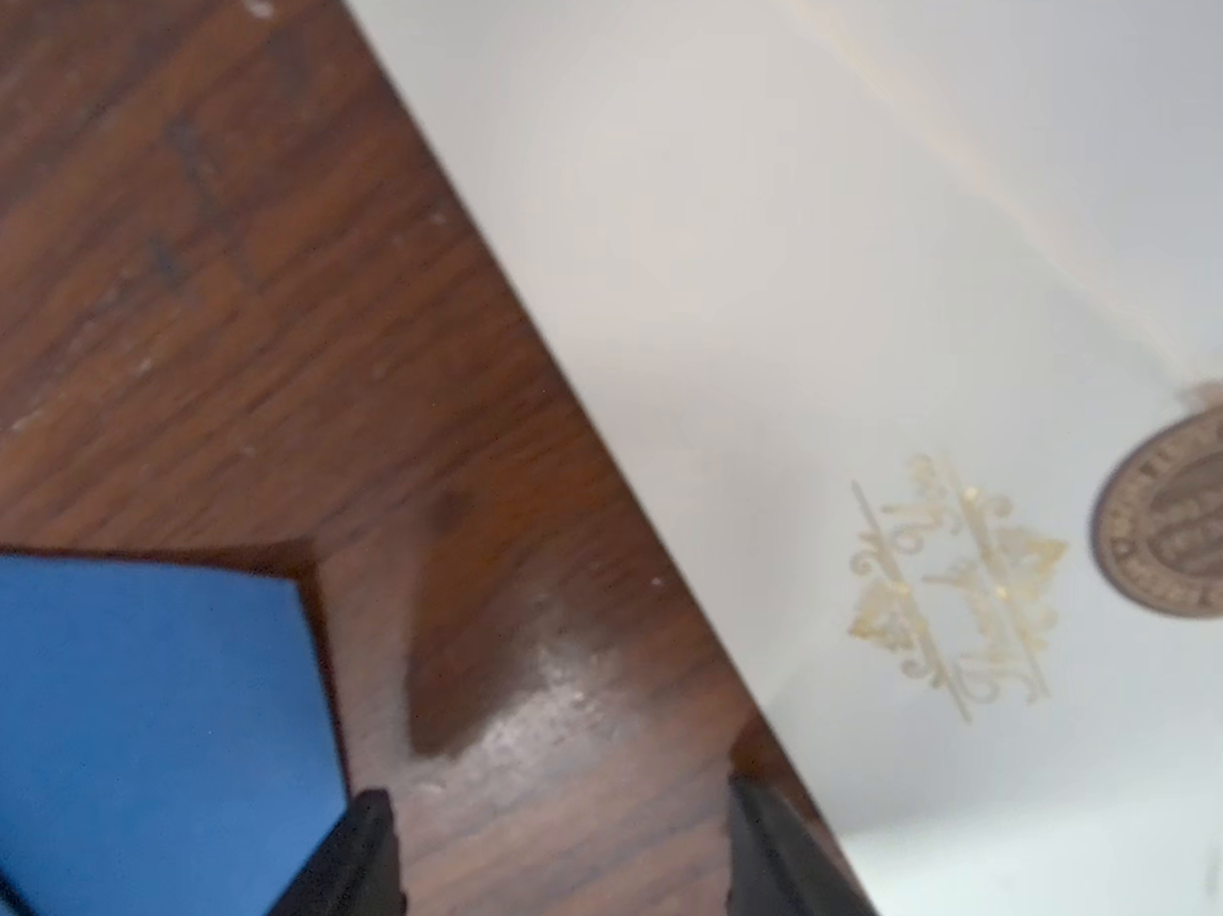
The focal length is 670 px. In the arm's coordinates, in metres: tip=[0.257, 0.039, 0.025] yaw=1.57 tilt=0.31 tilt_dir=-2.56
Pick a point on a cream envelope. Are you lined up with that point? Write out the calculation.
Cream envelope: at (1005, 258)
Going straight down, the gripper lands at: (540, 769)
Error right in the image ≈ 0.052 m
Error up in the image ≈ 0.072 m
Image right, in the arm's axes = (cos(yaw), sin(yaw)) = (cos(1.57), sin(1.57)) = (0.001, 1.000)
Image up, in the arm's axes = (-sin(yaw), cos(yaw)) = (-1.000, 0.001)
Move = error right * image right + error up * image up = 0.052 * (0.001, 1.000) + 0.072 * (-1.000, 0.001) = (-0.072, 0.052) m
Goal = tip + move = (0.257, 0.039) + (-0.072, 0.052) = (0.185, 0.091) m
Distance to move = sqrt((-0.072)^2 + 0.052^2) = 0.089 m
Lined up (within 0.02 m)? 0.089 >= 0.02, so no
